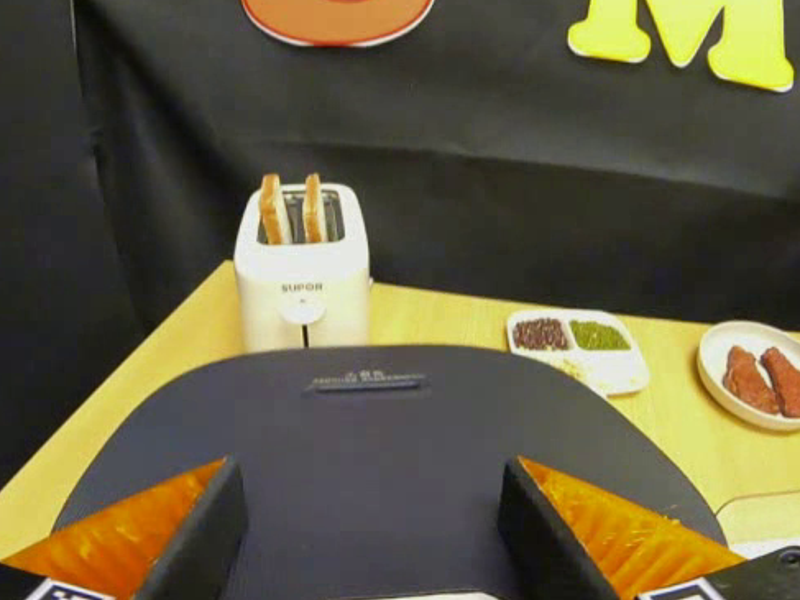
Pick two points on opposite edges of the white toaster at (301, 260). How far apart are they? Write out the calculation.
True size ~ 10.9 cm
Opposite edges: (235, 265), (368, 256)
Size in the image = sqrt((368 - 235)**2 + (265 - 256)**2) = 133 px
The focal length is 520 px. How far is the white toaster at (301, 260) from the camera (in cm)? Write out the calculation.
Distance = focal length * true size / size in the image = 520 * 10.9 / 133 = 42.6 cm
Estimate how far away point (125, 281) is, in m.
0.790
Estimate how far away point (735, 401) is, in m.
0.413
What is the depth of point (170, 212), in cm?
70.1
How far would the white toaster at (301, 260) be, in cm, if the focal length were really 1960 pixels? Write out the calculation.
Distance = focal length * true size / size in the image = 1960 * 10.9 / 133 = 160.6 cm
